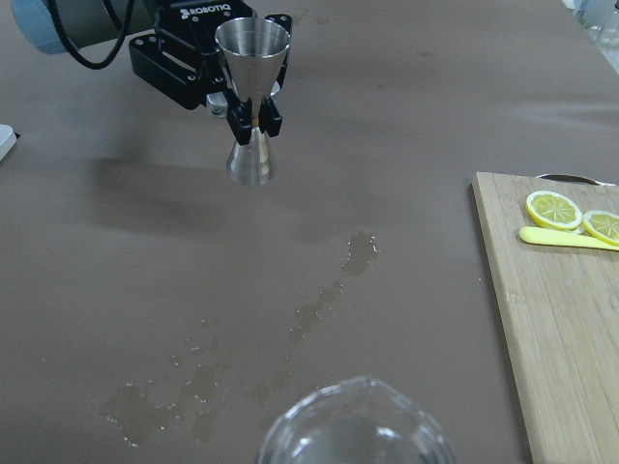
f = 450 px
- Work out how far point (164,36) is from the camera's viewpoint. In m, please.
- 0.339 m
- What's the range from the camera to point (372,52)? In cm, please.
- 78.5 cm
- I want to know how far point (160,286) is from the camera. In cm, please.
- 42.3 cm
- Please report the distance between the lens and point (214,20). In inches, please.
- 14.0 in
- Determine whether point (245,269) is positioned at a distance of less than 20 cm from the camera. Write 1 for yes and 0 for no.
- 0
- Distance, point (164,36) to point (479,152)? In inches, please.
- 16.7 in
